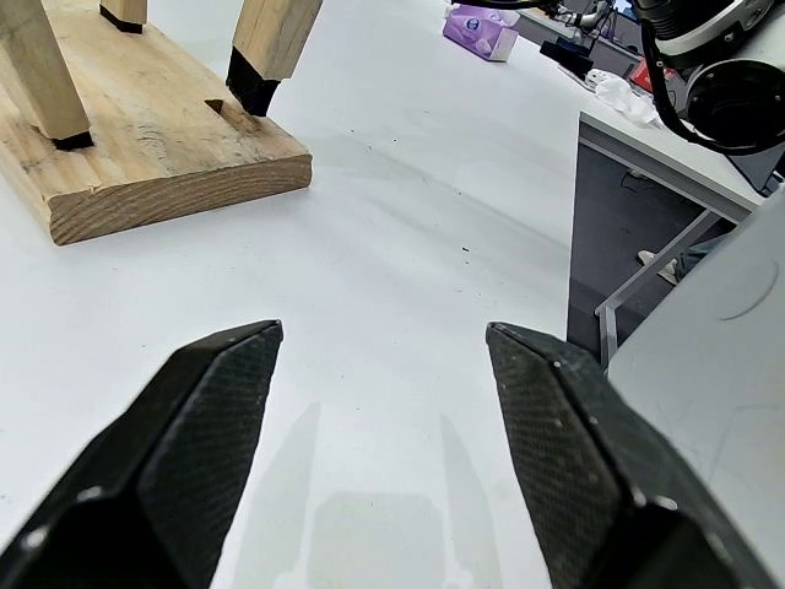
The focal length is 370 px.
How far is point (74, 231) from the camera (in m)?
0.160
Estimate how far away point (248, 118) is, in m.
0.233
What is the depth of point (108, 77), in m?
0.212
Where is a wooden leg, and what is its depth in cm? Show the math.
Pixel: (274, 27)
Opposite edges: (235, 36), (297, 61)
Size in the image = √((297 - 235)² + (61 - 36)²) = 67 px
True size ≈ 3.6 cm
Distance from the camera = focal length · true size / size in the image = 370 · 3.6 / 67 = 19.9 cm
